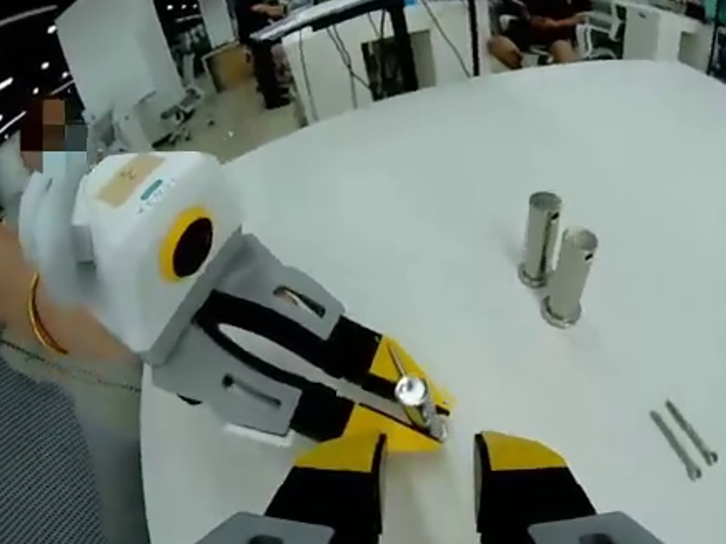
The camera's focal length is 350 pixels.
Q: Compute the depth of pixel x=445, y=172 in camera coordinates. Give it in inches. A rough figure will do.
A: Looks like 13 in.
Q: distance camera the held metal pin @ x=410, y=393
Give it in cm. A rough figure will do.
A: I'd say 13 cm.
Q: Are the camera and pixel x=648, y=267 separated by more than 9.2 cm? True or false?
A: true
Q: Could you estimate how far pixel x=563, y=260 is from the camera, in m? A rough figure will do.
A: It's 0.16 m away.
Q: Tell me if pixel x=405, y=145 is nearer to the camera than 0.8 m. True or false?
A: true
